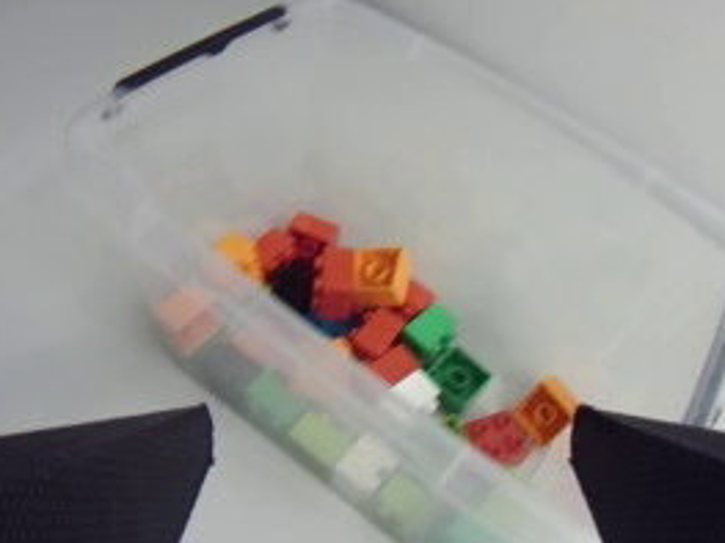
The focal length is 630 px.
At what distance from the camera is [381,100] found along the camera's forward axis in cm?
35.1

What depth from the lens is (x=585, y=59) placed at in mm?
547

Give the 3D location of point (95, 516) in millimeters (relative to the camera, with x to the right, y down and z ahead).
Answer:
(-36, 32, 73)

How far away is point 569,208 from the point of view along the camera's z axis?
31.1 centimetres

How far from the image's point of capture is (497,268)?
14.26 inches

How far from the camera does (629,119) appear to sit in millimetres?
546

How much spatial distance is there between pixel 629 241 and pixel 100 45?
55.0 cm

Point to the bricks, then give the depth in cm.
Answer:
(368, 307), 38.6 cm

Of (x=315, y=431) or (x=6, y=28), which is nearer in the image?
(x=315, y=431)

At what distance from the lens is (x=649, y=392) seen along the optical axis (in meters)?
0.293

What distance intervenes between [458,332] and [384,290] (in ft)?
0.223

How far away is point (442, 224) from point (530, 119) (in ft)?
0.302

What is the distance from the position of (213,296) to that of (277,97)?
17.5 cm

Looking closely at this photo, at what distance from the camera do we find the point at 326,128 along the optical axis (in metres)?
0.385

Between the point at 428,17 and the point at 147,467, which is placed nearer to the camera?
the point at 147,467

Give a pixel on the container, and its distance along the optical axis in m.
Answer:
(453, 155), 0.341 m

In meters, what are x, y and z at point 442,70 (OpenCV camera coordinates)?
(0.042, -0.107, 0.319)

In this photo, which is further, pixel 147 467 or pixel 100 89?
pixel 100 89

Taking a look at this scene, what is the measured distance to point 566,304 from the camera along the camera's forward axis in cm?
34.3
